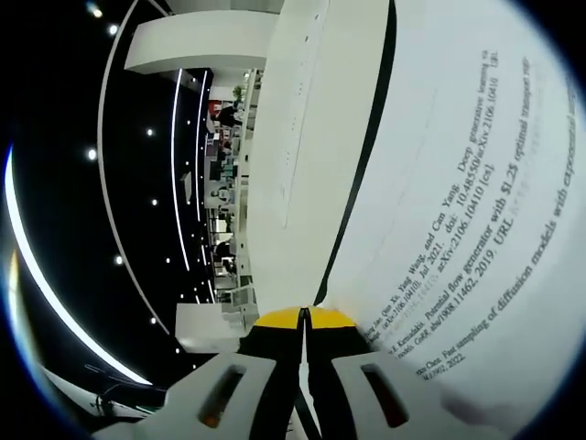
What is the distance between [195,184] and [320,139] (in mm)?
6498

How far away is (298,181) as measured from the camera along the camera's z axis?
7.56 inches

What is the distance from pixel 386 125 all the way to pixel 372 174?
0.022 metres

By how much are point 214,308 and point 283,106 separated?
4.732 m

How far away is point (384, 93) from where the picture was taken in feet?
0.234

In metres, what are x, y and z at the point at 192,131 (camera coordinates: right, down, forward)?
(-3.444, -2.937, 4.946)

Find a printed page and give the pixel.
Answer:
(476, 203)

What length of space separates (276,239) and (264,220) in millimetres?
122

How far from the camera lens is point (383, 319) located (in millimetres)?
67

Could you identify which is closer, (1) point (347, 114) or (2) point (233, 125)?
(1) point (347, 114)

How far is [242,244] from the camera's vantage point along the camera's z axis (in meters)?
2.518

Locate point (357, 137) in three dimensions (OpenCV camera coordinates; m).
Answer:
(0.031, -0.048, 0.097)

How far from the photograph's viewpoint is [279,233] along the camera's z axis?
0.887ft

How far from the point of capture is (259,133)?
20.33 inches

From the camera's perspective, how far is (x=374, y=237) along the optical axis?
75mm

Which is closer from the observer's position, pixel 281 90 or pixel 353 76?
pixel 353 76

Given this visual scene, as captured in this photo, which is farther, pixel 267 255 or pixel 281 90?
pixel 267 255

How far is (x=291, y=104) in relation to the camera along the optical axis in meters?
0.217
